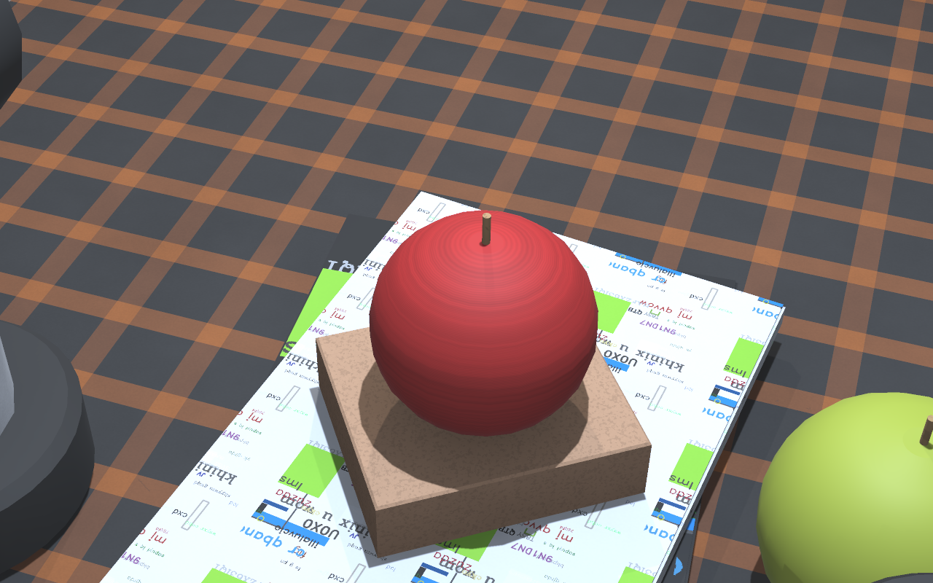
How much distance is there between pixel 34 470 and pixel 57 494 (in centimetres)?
1.5

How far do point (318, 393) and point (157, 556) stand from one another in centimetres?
8.4

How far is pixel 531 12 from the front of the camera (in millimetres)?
736

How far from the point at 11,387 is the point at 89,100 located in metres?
0.228

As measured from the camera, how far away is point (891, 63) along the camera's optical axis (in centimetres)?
70.5

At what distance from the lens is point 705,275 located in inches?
22.44

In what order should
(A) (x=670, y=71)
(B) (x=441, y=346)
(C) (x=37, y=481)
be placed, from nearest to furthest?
(B) (x=441, y=346)
(C) (x=37, y=481)
(A) (x=670, y=71)

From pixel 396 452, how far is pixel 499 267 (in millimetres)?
73

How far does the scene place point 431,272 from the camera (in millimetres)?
424

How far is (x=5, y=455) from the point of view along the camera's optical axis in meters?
0.464

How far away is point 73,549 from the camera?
0.480m

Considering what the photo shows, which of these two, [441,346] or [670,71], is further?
[670,71]

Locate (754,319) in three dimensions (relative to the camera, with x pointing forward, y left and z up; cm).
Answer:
(53.8, -10.7, -1.0)

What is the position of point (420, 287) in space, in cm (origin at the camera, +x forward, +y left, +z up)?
(42.3, 1.4, 0.1)

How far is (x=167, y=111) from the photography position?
0.667 metres

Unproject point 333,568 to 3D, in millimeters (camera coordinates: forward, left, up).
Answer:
(451, 41, -86)

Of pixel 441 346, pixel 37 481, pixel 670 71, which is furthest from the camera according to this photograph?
pixel 670 71

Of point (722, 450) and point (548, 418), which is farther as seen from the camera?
point (722, 450)

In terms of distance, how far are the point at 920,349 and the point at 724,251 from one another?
89 millimetres

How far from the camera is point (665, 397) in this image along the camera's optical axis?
1.665 feet

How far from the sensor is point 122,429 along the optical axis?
1.707 ft

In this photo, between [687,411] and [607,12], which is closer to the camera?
[687,411]

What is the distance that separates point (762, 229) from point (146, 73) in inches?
11.74
